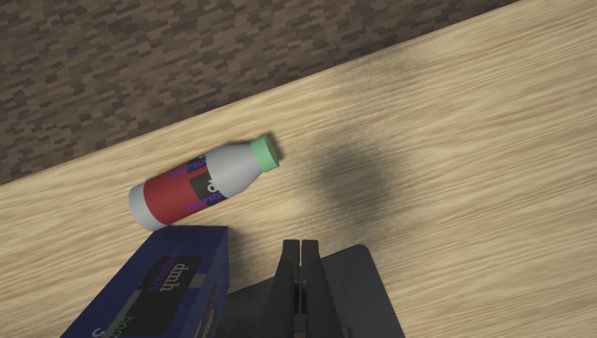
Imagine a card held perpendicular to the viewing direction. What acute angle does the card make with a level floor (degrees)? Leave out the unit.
16
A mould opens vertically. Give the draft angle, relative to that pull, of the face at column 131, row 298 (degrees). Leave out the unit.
0
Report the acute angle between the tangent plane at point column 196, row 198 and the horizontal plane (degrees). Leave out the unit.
18
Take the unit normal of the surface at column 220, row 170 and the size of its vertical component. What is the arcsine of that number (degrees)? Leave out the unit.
71
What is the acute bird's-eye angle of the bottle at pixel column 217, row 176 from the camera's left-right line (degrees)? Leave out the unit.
25
